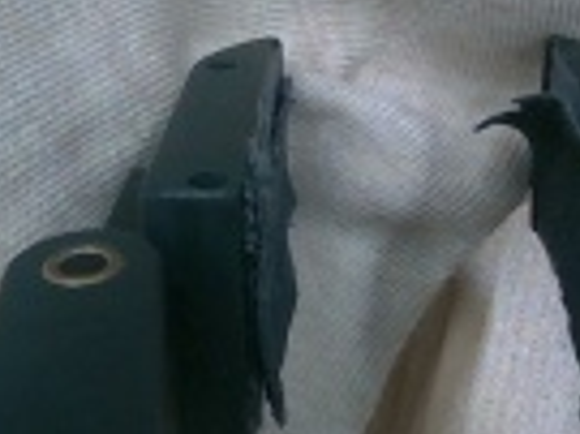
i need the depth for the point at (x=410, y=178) 9.5 cm
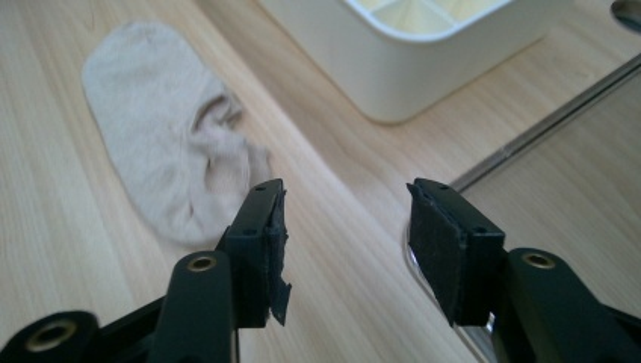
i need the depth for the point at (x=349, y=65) 19.8 cm
